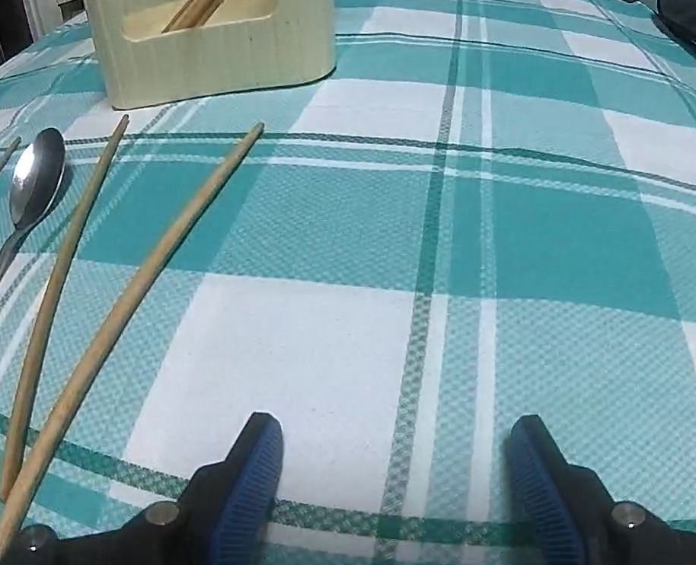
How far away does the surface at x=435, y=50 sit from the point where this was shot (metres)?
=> roughly 0.309 m
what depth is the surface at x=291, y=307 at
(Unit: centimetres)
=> roughly 15.5 cm
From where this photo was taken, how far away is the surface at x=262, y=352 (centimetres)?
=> roughly 14.4 cm
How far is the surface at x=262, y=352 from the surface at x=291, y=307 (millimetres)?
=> roughly 19 mm
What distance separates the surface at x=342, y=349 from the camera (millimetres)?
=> roughly 143 mm
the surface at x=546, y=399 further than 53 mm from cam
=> yes
